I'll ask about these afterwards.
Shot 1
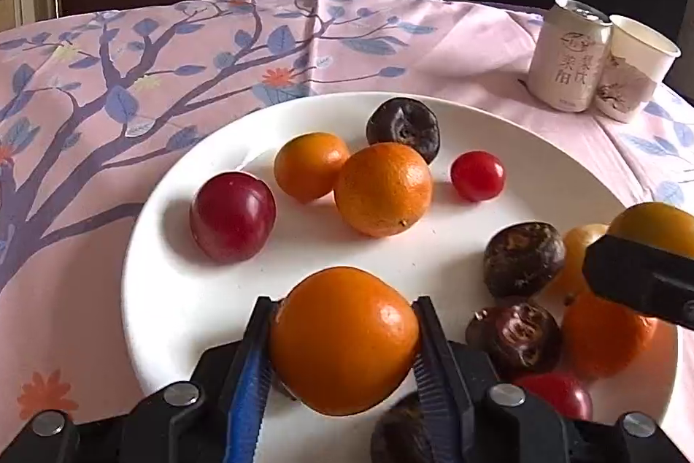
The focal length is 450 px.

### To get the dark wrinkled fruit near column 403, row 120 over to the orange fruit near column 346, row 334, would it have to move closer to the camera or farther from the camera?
closer

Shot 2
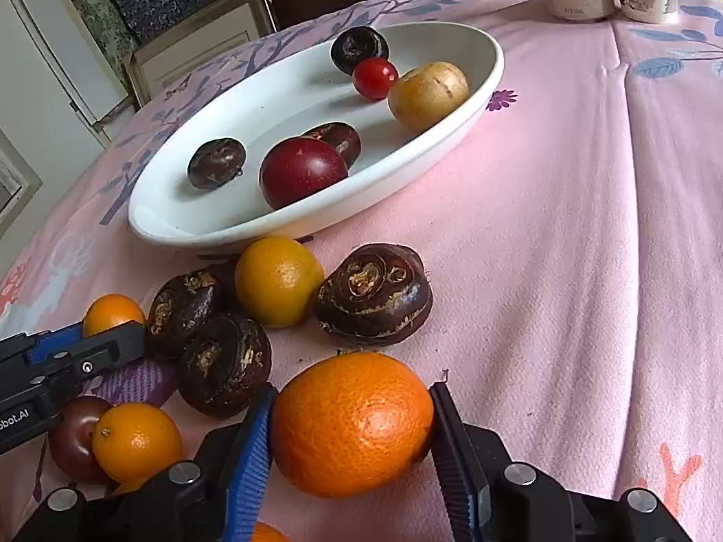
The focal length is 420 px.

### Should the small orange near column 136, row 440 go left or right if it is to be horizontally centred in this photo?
right

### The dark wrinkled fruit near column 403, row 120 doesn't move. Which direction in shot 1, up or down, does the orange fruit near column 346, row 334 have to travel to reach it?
up

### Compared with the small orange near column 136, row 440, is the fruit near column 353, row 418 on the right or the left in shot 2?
right

